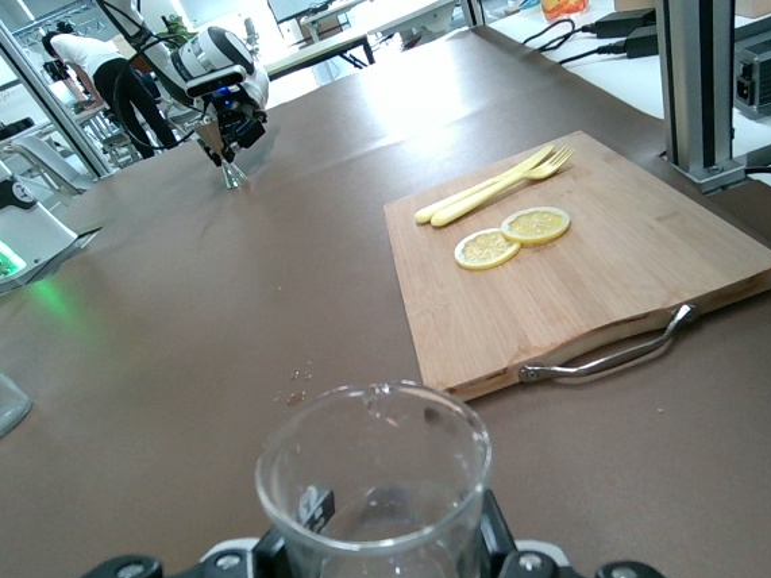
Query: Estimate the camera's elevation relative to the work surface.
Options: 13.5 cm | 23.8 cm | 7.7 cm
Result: 23.8 cm
